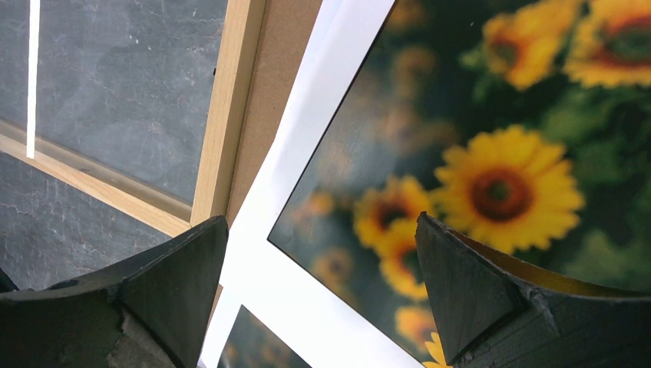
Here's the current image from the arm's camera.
Relative to my fingertips, how far to the side is the light wooden strip at <224, 111>?

5.5 cm to the left

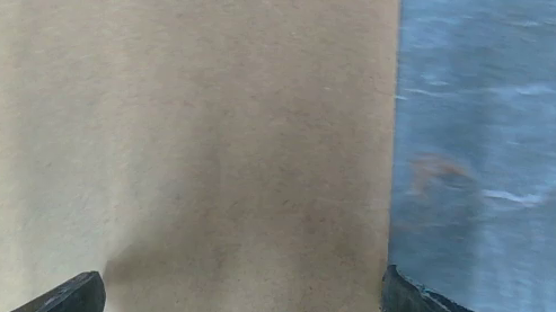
Relative to my fingertips, how far to the side is the brown board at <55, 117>?

5.7 cm to the left

